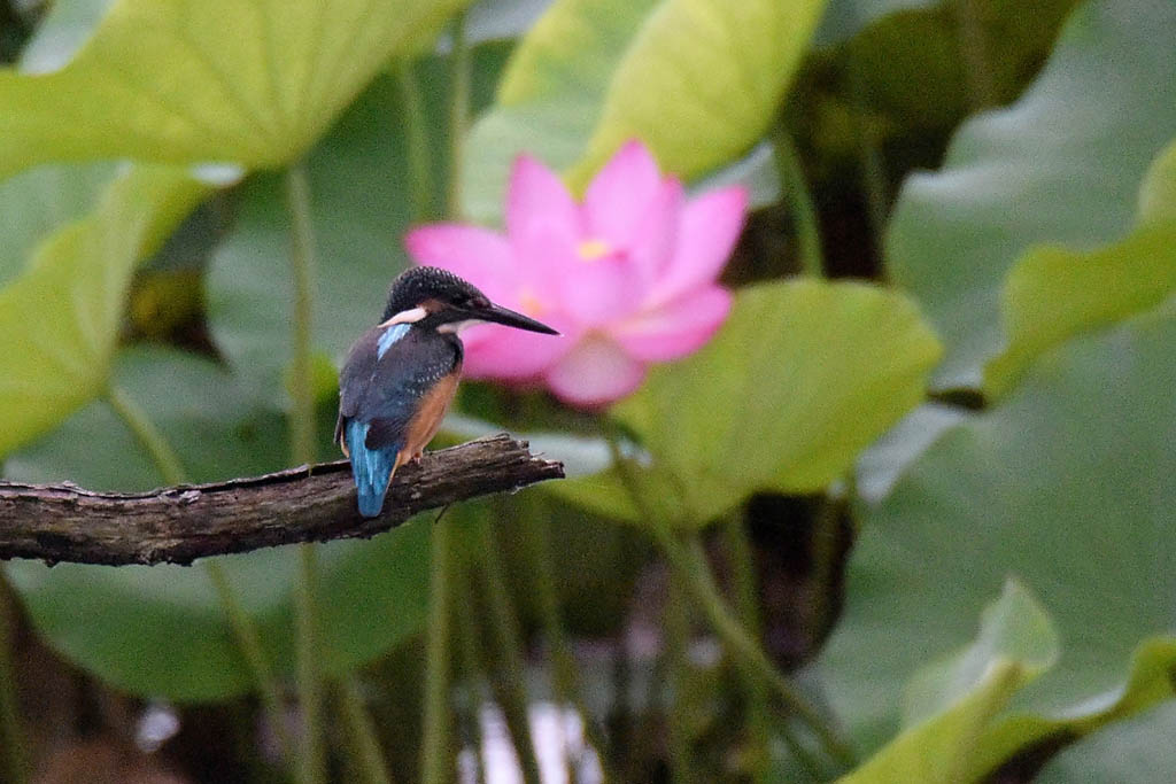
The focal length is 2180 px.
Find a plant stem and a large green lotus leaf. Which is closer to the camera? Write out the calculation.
Plant stem: pixel (213, 568), depth ≈ 171.1 cm
Large green lotus leaf: pixel (340, 235), depth ≈ 201.6 cm
Compare the depths: 171.1 < 201.6
Answer: plant stem
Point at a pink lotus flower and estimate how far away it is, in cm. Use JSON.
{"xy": [593, 276], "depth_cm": 141.9}
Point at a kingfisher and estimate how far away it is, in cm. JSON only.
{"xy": [408, 375], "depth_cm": 99.4}
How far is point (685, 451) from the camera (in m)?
1.593
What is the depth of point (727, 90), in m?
1.731
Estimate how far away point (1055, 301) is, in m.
1.616
